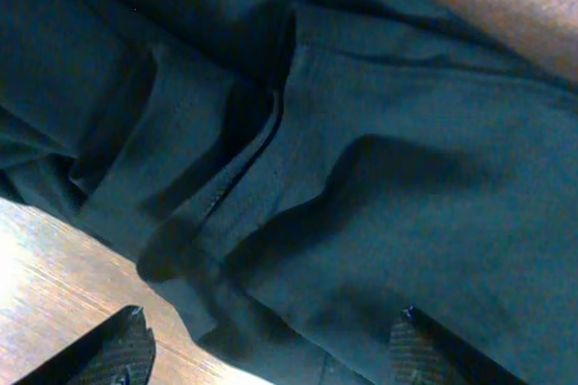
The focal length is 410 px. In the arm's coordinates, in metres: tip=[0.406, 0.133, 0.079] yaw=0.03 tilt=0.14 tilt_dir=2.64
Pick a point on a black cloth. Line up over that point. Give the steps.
Black cloth: pixel (337, 168)
Where the gripper would land: (289, 223)
Error right in the image: about 0.016 m
Error up in the image: about 0.019 m
Image right, in the arm's axes = (cos(yaw), sin(yaw)) = (cos(0.03), sin(0.03)) = (1.000, 0.030)
Image up, in the arm's axes = (-sin(yaw), cos(yaw)) = (-0.030, 1.000)
Move = error right * image right + error up * image up = 0.016 * (1.000, 0.030) + 0.019 * (-0.030, 1.000) = (0.015, 0.019) m
New position = tip + move = (0.406, 0.133) + (0.015, 0.019) = (0.421, 0.152) m
Length of the move = sqrt(0.015^2 + 0.019^2) = 0.024 m
Lined up before moving (within 0.02 m)? 0.024 >= 0.02, so no
